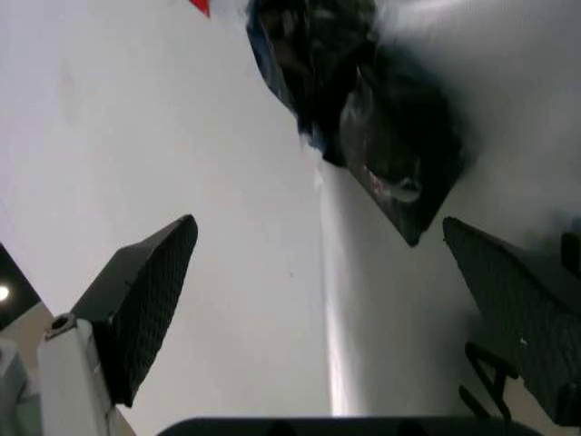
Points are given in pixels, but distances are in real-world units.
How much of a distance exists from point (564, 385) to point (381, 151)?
3.37 inches

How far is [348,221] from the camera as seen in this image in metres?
0.196

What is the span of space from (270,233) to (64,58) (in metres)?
0.285

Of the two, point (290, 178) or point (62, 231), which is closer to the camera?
point (290, 178)

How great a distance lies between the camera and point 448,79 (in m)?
0.134

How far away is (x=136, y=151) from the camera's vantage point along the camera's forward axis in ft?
1.014

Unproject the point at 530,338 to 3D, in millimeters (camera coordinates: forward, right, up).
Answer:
(79, 66, -24)

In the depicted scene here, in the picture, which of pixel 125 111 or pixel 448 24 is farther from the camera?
pixel 125 111

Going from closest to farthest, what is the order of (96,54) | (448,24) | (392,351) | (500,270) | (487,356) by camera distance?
(500,270), (448,24), (487,356), (392,351), (96,54)

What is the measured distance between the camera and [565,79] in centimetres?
10.2

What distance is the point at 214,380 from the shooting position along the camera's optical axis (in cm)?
38.6

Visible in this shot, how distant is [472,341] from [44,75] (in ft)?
1.607

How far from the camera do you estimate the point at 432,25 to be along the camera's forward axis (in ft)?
0.430

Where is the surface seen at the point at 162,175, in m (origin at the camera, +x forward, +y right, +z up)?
(0.299, -0.126, 0.034)

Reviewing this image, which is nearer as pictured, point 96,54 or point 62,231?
point 96,54

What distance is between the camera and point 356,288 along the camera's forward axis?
20.9 cm

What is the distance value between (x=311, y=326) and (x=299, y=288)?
29mm

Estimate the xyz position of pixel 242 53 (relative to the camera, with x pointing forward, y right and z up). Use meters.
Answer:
(0.202, -0.030, 0.086)

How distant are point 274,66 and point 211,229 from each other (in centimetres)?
17.4

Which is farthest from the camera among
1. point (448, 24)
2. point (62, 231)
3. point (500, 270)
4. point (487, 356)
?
point (62, 231)

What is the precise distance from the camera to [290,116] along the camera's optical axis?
7.75 inches

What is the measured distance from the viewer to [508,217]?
0.144 m

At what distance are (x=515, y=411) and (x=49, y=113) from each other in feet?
1.734
